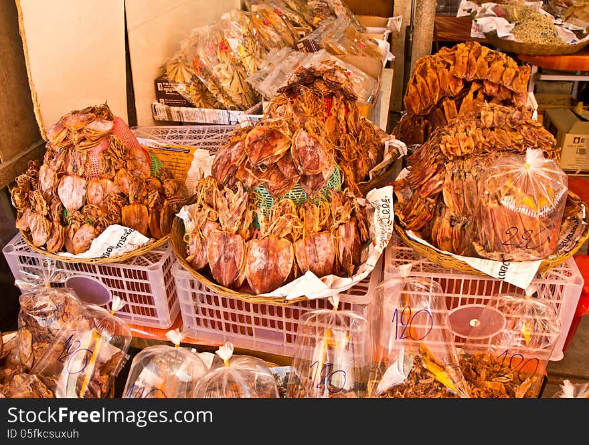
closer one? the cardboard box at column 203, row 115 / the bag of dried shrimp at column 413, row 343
The bag of dried shrimp is the nearer one.
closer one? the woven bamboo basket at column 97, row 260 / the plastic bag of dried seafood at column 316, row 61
The woven bamboo basket is the nearer one.
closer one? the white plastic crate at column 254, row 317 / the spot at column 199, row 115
The white plastic crate at column 254, row 317 is the nearer one.
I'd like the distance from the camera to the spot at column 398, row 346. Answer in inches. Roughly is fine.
Roughly 66 in.
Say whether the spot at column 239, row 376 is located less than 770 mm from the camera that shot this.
no
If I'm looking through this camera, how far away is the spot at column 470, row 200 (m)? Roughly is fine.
1.77 m, roughly.
